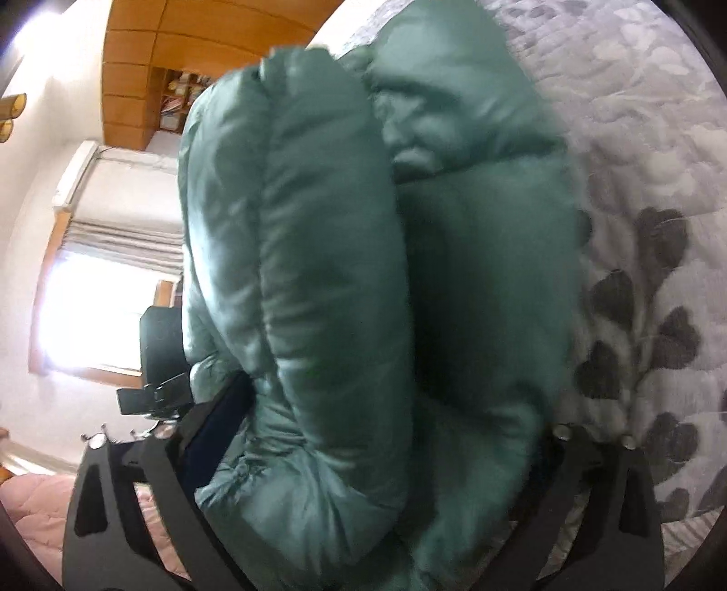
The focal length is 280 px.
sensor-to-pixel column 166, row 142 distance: 2.3 m.
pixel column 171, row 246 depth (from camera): 2.2 m.
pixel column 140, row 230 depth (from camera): 2.1 m.
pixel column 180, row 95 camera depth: 1.9 m.
